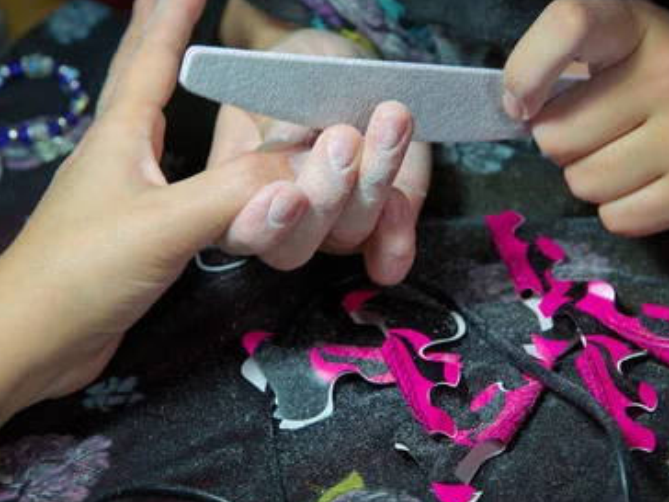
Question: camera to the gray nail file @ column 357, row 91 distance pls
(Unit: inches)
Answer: Around 22.5 in

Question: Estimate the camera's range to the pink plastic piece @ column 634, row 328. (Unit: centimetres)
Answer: Around 59.6 cm

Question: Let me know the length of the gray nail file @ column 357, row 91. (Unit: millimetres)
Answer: Around 139 mm

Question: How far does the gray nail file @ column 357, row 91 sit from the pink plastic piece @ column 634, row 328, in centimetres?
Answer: Around 13.3 cm

